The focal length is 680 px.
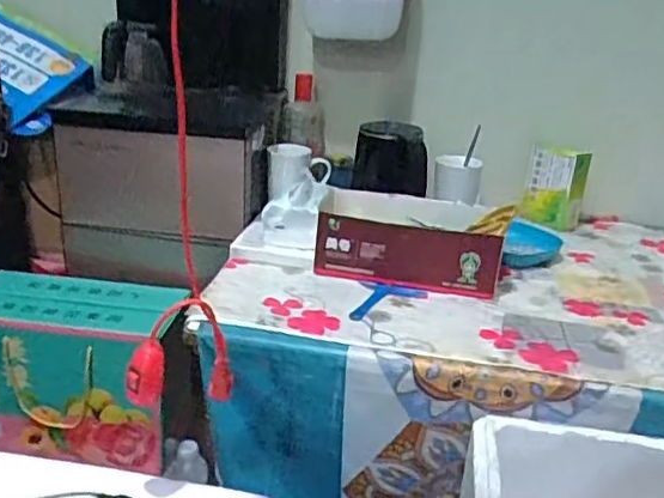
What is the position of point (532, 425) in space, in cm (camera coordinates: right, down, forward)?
(22.5, 19.8, 78.2)

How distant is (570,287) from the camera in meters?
0.99

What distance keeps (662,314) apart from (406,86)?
567 mm

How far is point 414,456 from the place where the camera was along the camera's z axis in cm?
84.3

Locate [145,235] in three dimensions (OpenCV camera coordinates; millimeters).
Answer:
(-302, -22, 1092)

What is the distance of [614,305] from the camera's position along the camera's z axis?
942 millimetres

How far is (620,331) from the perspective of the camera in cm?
87.3

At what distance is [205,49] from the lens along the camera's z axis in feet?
3.58

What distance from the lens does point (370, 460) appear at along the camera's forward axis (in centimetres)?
85.2

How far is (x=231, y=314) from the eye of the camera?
2.739ft

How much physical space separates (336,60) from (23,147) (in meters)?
0.52

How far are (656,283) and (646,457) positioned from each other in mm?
321

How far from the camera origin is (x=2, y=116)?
1.02 m

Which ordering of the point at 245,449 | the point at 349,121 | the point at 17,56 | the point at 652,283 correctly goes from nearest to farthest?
the point at 245,449
the point at 652,283
the point at 17,56
the point at 349,121

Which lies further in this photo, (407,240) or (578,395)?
(407,240)

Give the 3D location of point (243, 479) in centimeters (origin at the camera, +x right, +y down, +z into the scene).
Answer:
(-11.4, 29.6, 87.5)

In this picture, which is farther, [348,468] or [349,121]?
[349,121]

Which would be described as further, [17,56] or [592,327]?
[17,56]

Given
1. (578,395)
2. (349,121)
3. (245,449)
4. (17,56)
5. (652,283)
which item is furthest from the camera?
(349,121)

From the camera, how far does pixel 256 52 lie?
110.9cm

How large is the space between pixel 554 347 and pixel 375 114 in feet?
2.07

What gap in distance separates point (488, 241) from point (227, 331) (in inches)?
14.37

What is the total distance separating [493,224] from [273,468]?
43.8 cm
